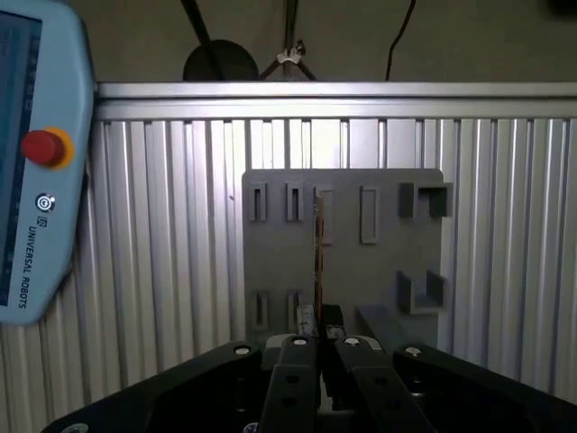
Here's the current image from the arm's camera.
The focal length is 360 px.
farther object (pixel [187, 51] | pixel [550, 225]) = pixel [187, 51]
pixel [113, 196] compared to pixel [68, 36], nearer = pixel [68, 36]
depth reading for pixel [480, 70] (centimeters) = 121.1
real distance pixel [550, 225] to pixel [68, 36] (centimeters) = 50.7
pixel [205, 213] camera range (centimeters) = 36.5
